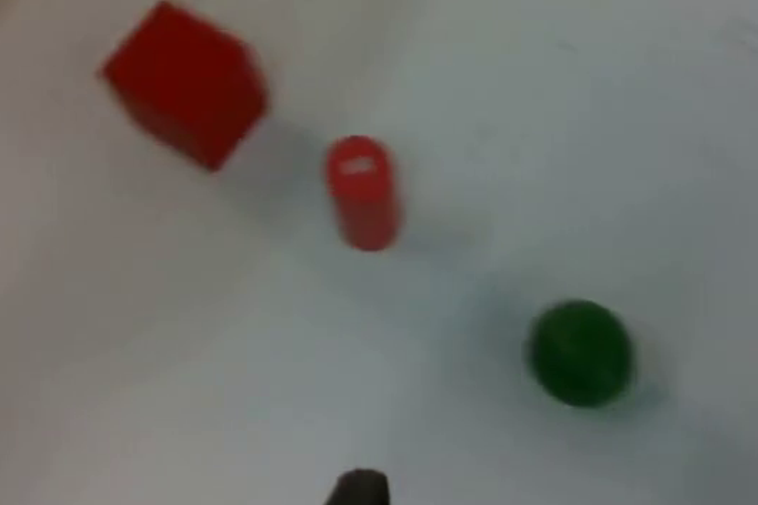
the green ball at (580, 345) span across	4.5 cm.
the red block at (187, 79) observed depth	38.0 cm.
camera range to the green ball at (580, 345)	35.2 cm.
